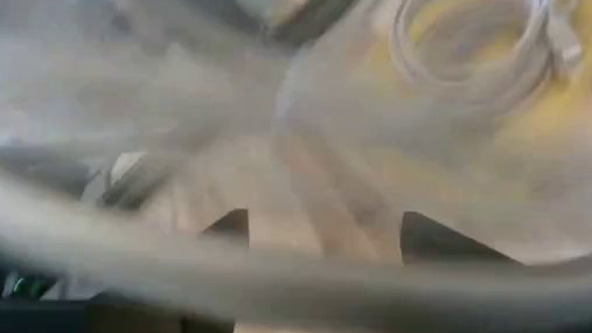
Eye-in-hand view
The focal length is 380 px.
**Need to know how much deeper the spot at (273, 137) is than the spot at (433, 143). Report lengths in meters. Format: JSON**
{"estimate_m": 0.150}

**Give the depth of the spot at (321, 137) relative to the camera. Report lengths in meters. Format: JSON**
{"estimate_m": 0.489}

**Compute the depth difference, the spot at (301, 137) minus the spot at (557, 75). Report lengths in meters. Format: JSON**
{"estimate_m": 0.168}

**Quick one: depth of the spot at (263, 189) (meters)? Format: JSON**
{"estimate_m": 0.507}

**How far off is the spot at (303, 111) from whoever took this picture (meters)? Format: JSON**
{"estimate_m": 0.528}

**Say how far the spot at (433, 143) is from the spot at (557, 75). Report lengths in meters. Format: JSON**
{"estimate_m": 0.121}

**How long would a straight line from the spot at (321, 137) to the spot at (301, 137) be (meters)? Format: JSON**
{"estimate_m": 0.032}

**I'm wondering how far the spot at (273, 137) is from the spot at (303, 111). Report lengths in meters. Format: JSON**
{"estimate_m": 0.056}

